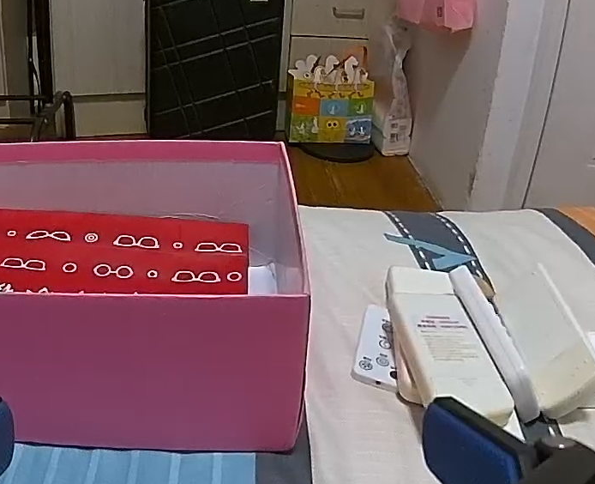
So how far is pixel 30,196 from the red patterned package seen at 84,260? No need to be exact. Answer: Roughly 3 in.
Point to a pink open box, then give the depth in inches. Answer: 75,359, 12 in
